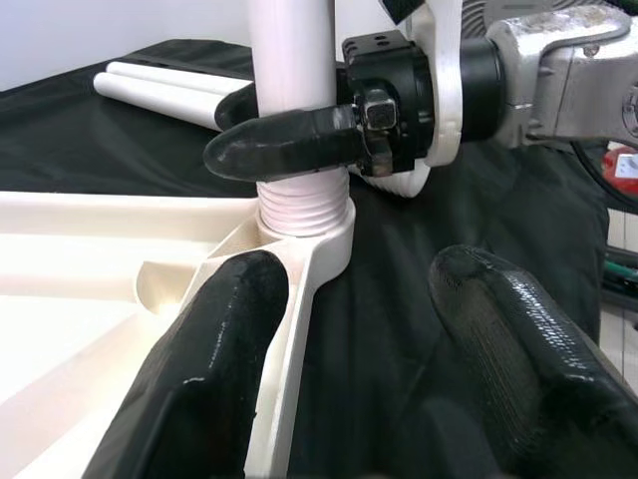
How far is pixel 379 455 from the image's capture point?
0.540 ft

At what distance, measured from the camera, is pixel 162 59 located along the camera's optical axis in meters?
0.516

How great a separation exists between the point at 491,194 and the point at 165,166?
25.1 cm

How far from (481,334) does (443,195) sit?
0.753ft

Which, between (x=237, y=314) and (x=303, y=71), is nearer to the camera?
(x=237, y=314)

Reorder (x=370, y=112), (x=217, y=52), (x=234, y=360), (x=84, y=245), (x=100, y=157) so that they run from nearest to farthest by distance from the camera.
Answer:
(x=234, y=360) → (x=370, y=112) → (x=84, y=245) → (x=100, y=157) → (x=217, y=52)

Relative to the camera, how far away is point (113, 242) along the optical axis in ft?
0.785

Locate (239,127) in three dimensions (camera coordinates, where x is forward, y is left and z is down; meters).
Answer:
(0.174, 0.035, -0.047)

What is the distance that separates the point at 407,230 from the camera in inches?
10.47

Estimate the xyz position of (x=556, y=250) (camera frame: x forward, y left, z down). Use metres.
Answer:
(0.251, -0.143, 0.008)

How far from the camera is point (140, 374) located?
2.50 inches

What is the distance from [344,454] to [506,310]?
0.409ft

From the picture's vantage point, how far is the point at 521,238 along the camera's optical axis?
10.23 inches

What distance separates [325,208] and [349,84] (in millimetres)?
61

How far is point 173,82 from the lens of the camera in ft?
1.302

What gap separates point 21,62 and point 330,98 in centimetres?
43.7

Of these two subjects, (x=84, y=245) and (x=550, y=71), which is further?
(x=84, y=245)

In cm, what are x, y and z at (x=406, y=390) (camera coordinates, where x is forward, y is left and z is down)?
(18.5, -3.7, 6.9)

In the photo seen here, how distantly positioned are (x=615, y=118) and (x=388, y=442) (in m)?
0.167

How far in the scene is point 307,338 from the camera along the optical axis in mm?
207

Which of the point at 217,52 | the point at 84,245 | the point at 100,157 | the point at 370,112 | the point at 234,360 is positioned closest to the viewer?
the point at 234,360

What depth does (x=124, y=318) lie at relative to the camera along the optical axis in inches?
7.79

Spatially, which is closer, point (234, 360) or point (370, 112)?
point (234, 360)
